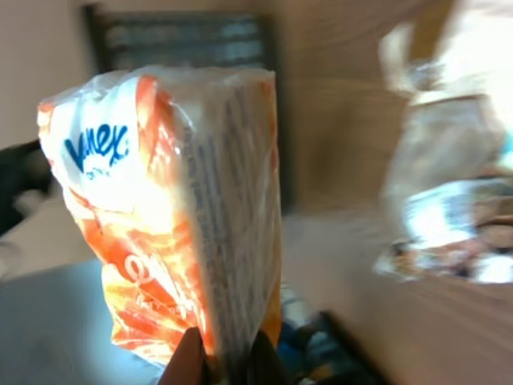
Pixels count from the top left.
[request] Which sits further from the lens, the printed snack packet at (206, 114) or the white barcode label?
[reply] the white barcode label
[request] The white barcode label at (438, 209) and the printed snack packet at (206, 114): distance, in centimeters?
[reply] around 22.6 centimeters
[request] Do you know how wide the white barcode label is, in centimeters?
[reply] around 3.7 centimeters
